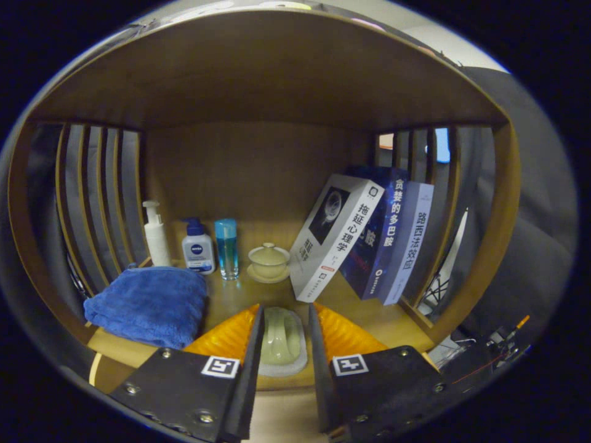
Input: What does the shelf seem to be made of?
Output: Light-coloured wood
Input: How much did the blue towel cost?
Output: The photo doesn't show what the towel cost, so I can't tell.
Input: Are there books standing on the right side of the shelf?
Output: Yes, there are books leaning on the right side of the shelf.
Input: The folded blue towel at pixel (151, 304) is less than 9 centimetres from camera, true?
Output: no
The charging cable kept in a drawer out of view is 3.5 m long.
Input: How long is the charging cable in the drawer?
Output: The charging cable is 3.5 m long.
